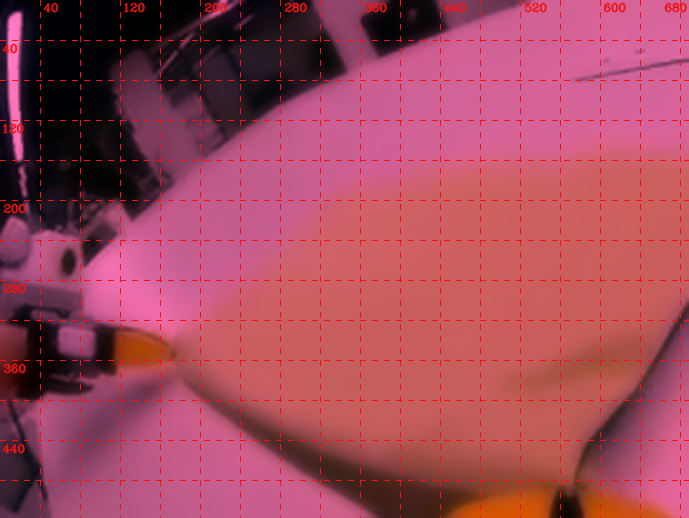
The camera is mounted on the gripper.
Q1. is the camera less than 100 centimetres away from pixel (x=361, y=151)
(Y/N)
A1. Y

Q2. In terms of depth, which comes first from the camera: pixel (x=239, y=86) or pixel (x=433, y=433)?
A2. Pixel (x=433, y=433)

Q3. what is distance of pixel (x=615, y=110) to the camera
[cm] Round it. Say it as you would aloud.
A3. Thirty-five centimetres

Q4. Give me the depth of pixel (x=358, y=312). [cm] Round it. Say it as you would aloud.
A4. Thirty centimetres

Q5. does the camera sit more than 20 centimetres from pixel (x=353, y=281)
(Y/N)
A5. Y

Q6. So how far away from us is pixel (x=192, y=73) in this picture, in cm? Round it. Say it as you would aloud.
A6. Five hundred eighty-five centimetres

